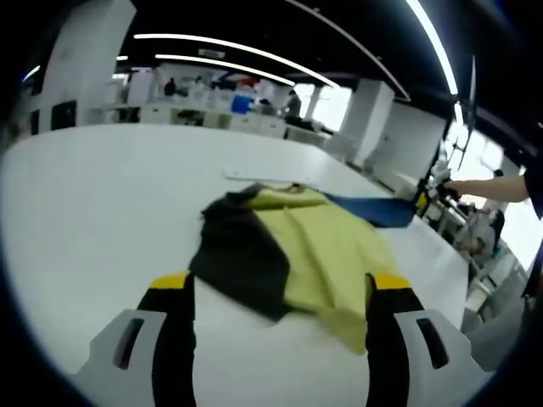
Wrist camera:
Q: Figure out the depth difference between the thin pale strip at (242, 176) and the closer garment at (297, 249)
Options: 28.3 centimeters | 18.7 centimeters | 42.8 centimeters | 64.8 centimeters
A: 18.7 centimeters
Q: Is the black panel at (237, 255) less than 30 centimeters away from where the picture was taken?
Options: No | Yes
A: Yes
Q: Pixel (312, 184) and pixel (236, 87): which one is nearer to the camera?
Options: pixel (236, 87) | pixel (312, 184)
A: pixel (312, 184)
